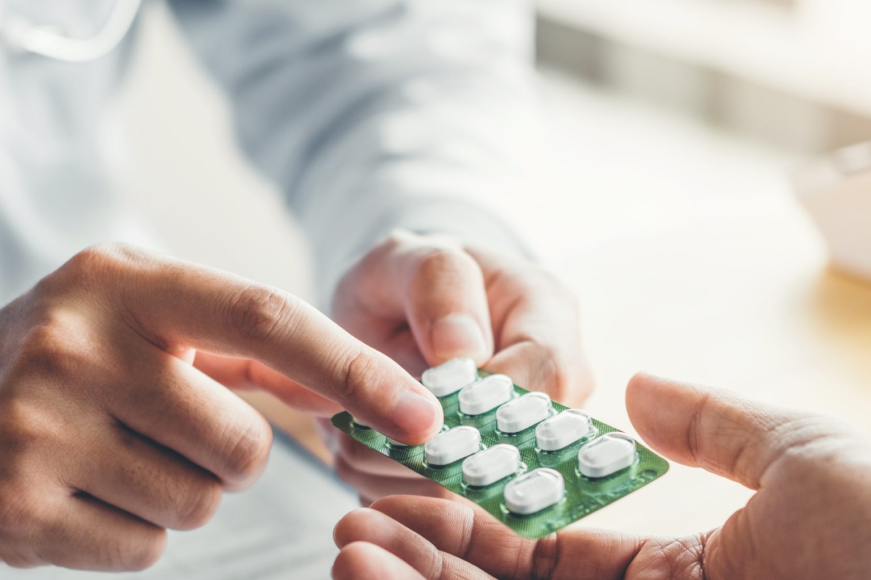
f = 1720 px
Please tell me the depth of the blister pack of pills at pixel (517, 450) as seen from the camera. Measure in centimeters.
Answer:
approx. 46.7cm
